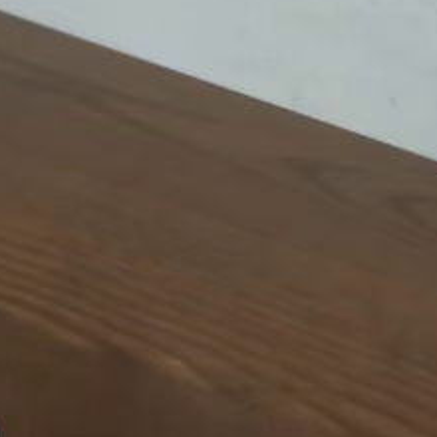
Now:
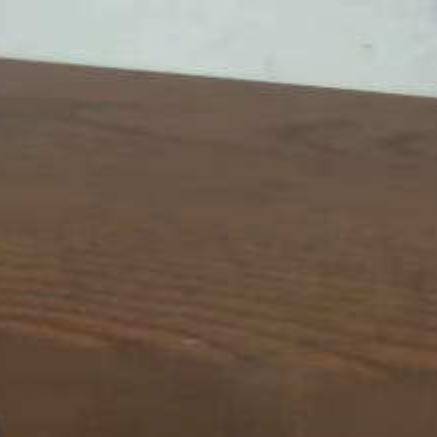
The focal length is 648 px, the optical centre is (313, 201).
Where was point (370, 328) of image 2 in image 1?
[345, 386]
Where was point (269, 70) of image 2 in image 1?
[294, 100]
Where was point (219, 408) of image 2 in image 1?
[192, 436]
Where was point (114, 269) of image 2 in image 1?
[114, 271]
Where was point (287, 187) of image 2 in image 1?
[290, 224]
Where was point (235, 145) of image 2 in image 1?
[249, 169]
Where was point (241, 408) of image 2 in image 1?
out of view
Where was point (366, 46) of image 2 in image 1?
[392, 101]
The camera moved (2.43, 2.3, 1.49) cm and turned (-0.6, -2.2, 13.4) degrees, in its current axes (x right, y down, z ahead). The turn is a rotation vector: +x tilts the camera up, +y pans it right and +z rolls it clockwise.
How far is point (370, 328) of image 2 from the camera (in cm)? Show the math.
In image 1: (345, 386)
Lens distortion: small
Without the rotation = (345, 386) rotated by (0.6, 2.2, -13.4) degrees = (411, 364)
Shift in x = 411 − 370 = 41 px
Pixels from centre = 411 − 313 = 98 px
Depth = (focal length × move right − pixels from centre × move ahead) / shift = (648 × 2.43 − 98 × 1.49) / 41 = (1574.64 − 146.02) / 41 = 1428.62 / 41 = 34.8 cm
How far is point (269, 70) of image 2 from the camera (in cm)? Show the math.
In image 1: (294, 100)
Lens distortion: small
Without the rotation = (294, 100) rotated by (0.6, 2.2, -13.4) degrees = (295, 97)
Shift in y = 97 − 70 = 27 px
Pixels from centre = 97 − 201 = -104 px
Depth = (focal length × move down − pixels from centre × move ahead) / shift = (648 × 2.3 − (-104) × 1.49) / 27 = (1490.4 − (-154.96)) / 27 = 1645.36 / 27 = 60.9 cm
